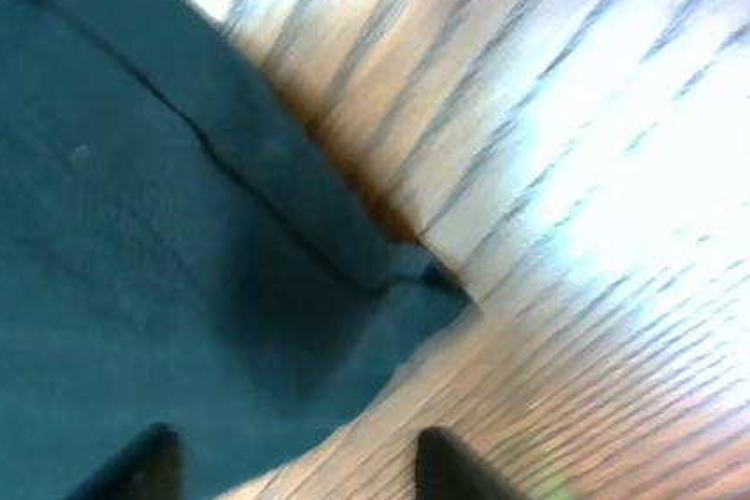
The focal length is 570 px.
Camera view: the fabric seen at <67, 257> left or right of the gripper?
left
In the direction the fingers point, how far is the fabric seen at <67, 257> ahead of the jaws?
42 mm
